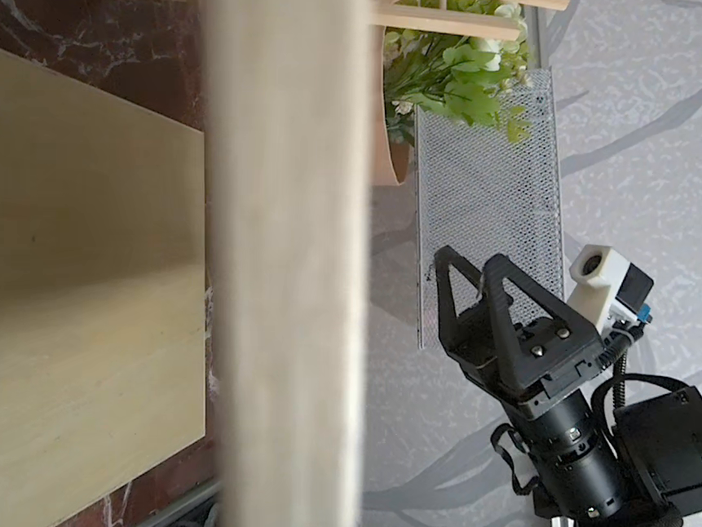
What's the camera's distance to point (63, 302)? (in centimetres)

37.9 cm

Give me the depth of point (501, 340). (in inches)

15.3 in

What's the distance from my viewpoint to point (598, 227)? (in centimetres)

81.3 cm

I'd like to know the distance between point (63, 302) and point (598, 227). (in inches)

27.7 in

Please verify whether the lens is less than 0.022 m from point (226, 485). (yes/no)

No

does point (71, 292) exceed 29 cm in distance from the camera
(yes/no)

Yes

